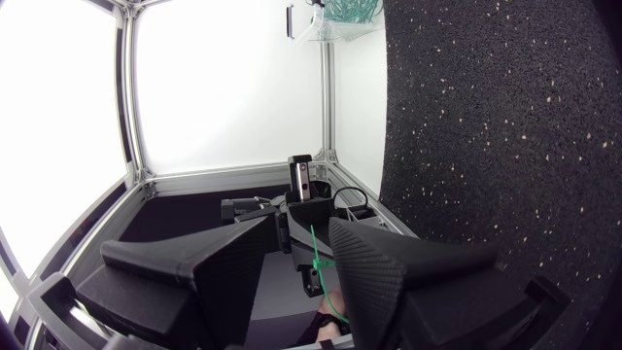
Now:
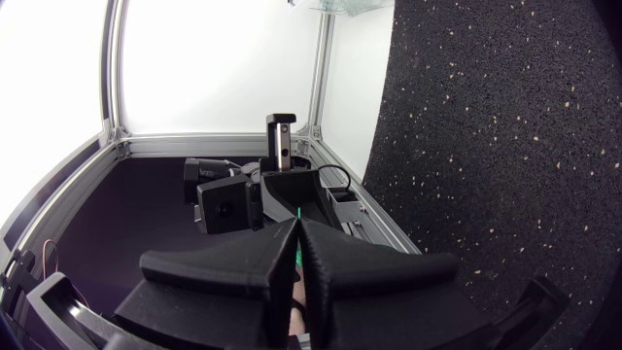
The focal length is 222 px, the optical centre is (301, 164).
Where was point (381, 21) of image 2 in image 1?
[376, 43]
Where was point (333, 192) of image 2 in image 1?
[353, 210]
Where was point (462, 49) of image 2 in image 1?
[449, 64]
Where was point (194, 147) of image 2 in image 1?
[219, 182]
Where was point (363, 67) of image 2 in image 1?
[366, 90]
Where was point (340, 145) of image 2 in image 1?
[355, 165]
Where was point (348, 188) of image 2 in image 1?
[366, 205]
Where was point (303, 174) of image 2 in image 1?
[321, 202]
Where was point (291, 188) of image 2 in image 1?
[311, 214]
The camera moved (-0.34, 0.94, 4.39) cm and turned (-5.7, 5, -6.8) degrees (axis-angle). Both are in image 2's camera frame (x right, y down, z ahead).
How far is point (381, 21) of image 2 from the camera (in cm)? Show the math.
Same point in image 1: (376, 43)
Lens distortion: too large to triangulate
Estimated depth: about 40.1 cm
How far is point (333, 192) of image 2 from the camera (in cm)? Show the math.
Same point in image 1: (353, 210)
Lens distortion: small
Without the rotation = (353, 210) rotated by (5.7, -5, 6.8) degrees = (328, 191)
Shift in x = 328 - 333 = -5 px, too small to triangulate
Estimated depth: about 49.5 cm
